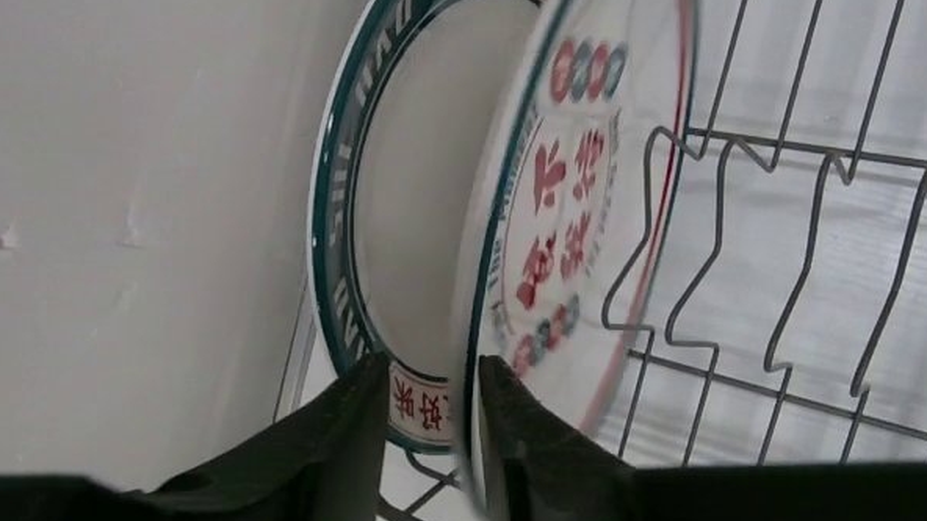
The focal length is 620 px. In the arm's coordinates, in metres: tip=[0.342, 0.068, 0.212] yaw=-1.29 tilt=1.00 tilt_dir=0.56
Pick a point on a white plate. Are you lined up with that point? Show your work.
White plate: pixel (442, 32)
Where the gripper would land if lowered vertically: (583, 346)
Error right in the image ≈ -0.008 m
Error up in the image ≈ 0.098 m
Image right, in the arm's axes = (cos(yaw), sin(yaw)) = (cos(-1.29), sin(-1.29)) = (0.277, -0.961)
Image up, in the arm's axes = (-sin(yaw), cos(yaw)) = (0.961, 0.277)
Move = error right × image right + error up × image up = -0.008 × (0.277, -0.961) + 0.098 × (0.961, 0.277) = (0.092, 0.035) m
New position = tip + move = (0.342, 0.068) + (0.092, 0.035) = (0.434, 0.103) m
Distance to move = √(0.092² + 0.035²) = 0.098 m
Lined up (within 0.02 m)? 0.098 ≥ 0.02, so no
